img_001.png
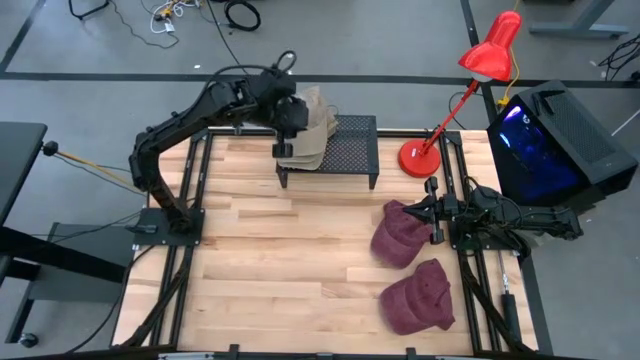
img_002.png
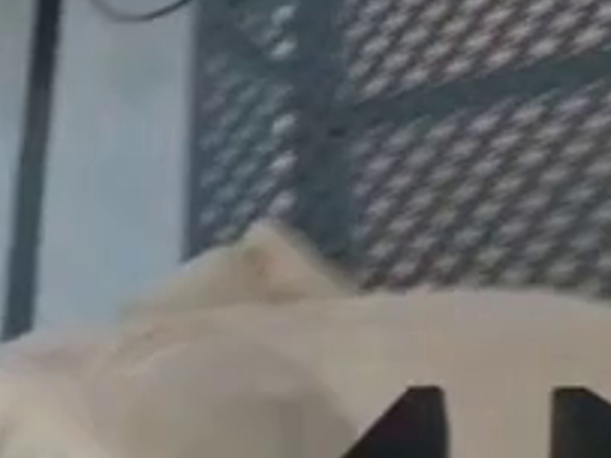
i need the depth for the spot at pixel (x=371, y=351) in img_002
22.9 cm
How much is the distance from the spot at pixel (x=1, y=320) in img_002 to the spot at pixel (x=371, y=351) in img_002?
166.4 cm
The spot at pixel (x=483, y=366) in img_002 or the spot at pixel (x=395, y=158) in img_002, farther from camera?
the spot at pixel (x=395, y=158) in img_002
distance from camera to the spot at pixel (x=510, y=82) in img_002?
33.3 cm
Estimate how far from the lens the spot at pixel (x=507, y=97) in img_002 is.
33.2 cm
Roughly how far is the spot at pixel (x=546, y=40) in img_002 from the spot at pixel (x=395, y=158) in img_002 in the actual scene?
6.6 cm
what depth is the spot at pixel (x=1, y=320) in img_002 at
179.3 cm
